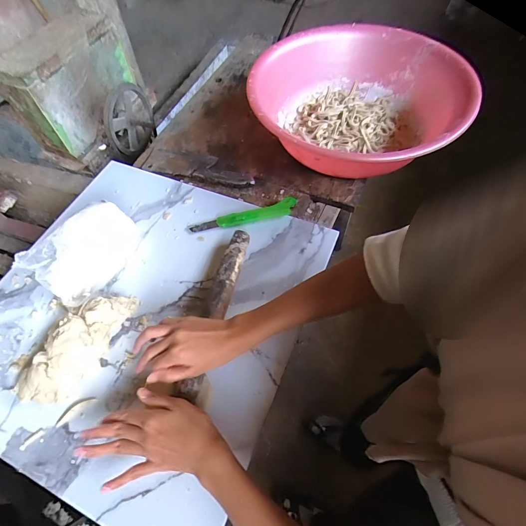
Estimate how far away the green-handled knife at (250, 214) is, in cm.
56.2
